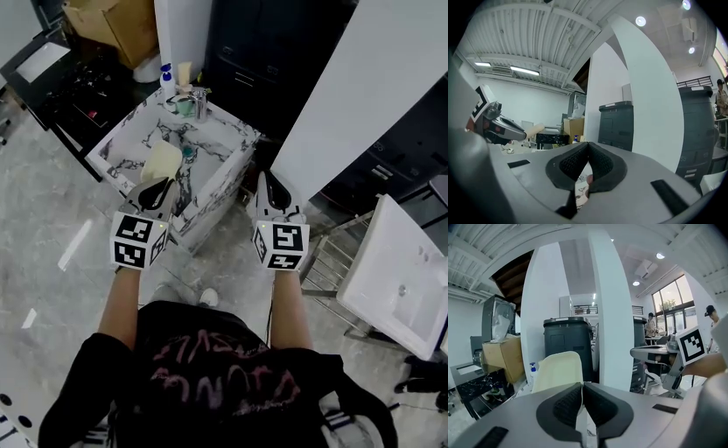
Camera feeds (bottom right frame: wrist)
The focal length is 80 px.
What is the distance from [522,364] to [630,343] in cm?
113.1

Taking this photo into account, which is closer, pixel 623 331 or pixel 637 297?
pixel 623 331

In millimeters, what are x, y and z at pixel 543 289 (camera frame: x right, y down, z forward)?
(-695, -777, 1065)

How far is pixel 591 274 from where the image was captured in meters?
4.110

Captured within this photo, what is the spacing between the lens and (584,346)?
0.829 metres

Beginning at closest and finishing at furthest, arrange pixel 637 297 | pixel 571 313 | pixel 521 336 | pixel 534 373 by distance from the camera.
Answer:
1. pixel 534 373
2. pixel 521 336
3. pixel 571 313
4. pixel 637 297

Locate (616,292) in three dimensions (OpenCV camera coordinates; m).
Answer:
(0.200, -0.303, 0.499)

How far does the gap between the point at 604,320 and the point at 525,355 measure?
88.6 cm

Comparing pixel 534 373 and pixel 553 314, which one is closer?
pixel 534 373

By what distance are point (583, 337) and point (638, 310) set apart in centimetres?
648.7

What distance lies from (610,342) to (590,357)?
43.5 centimetres

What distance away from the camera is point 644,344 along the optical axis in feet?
2.931

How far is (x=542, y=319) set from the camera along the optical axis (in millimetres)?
1052

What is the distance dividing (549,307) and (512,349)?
0.953 m

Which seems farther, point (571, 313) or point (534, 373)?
point (571, 313)

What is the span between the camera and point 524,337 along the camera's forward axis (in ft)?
2.325

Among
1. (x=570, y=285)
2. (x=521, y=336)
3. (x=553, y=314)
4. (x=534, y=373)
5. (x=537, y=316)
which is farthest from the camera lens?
(x=570, y=285)

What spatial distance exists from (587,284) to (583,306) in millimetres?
1601

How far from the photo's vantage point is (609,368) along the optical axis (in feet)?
1.609

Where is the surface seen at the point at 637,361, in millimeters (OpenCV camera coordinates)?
(595, 288, 831)

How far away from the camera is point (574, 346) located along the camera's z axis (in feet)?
2.655

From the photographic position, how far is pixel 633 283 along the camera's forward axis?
4735 millimetres

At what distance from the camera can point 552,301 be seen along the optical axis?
4.635 ft
